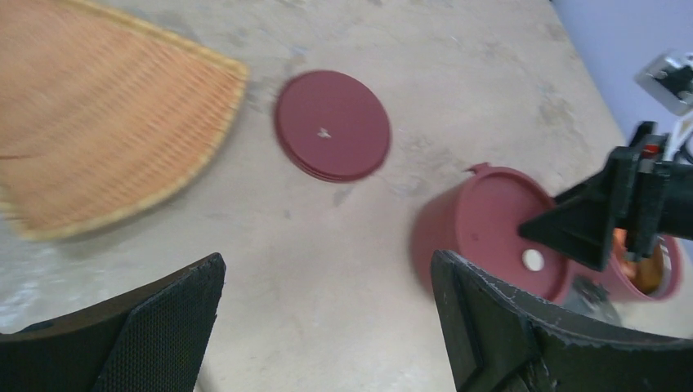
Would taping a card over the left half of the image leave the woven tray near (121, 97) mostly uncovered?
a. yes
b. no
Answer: b
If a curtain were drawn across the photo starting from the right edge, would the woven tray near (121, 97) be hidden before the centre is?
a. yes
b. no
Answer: b
